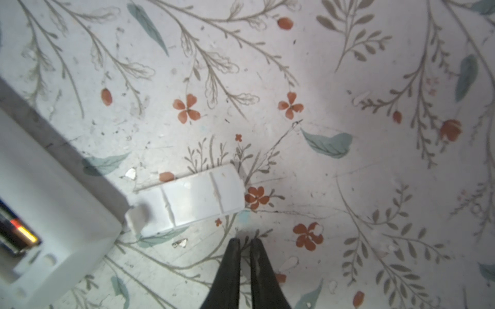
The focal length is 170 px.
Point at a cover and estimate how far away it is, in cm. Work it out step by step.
Position in the image: (195, 199)
Edges: (125, 219), (244, 184)
Size in the image = sqrt((244 - 125)^2 + (219 - 184)^2) = 124 px
Physical size: about 6.5 cm
Depth = focal length * physical size / size in the image = 170 * 6.5 / 124 = 8.9 cm
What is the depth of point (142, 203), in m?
0.095
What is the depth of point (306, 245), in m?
0.098
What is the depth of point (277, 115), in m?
0.092
